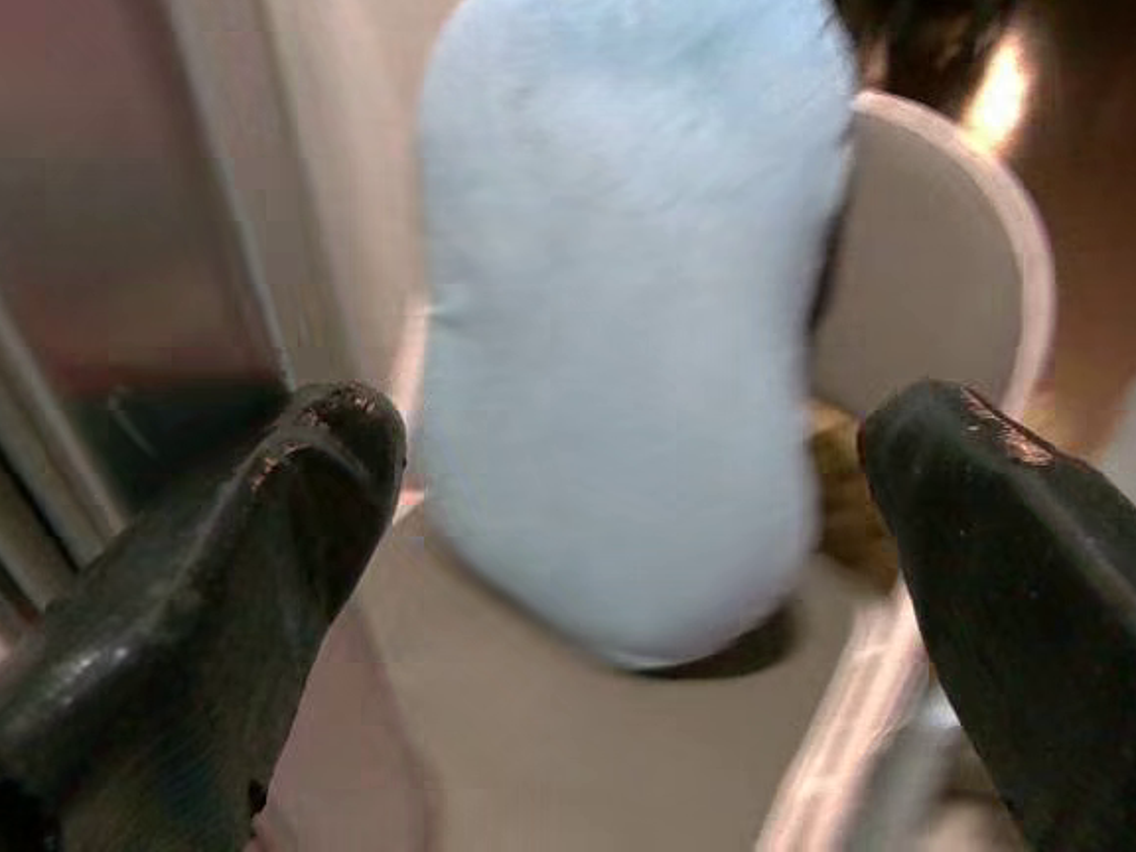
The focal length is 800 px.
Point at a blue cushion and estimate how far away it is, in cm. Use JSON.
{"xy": [630, 279], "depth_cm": 43.9}
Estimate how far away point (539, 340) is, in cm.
47.6
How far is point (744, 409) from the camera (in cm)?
43.3
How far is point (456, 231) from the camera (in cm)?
49.4
